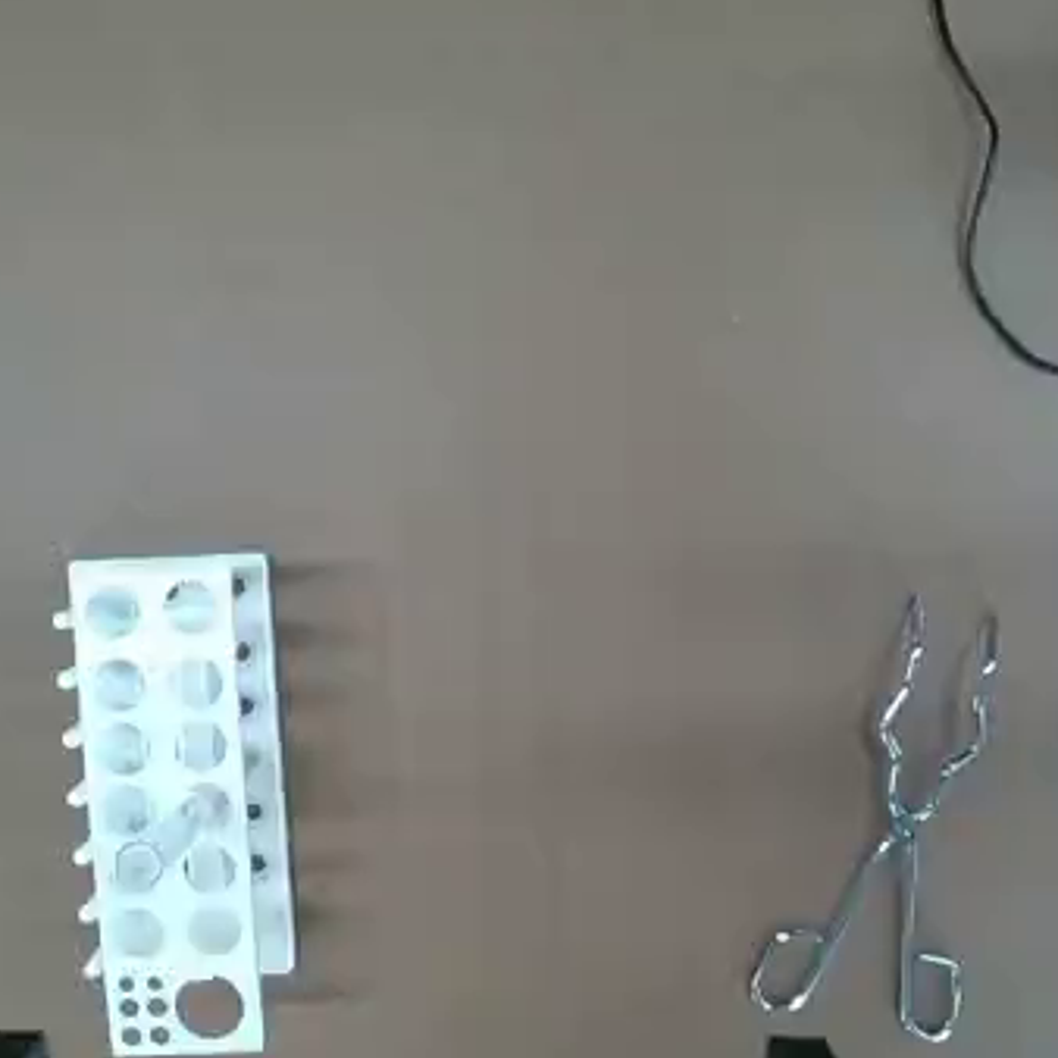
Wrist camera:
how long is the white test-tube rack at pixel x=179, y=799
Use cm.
close to 22.3 centimetres
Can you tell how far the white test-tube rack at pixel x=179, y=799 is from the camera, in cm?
Depth: 53.5 centimetres.
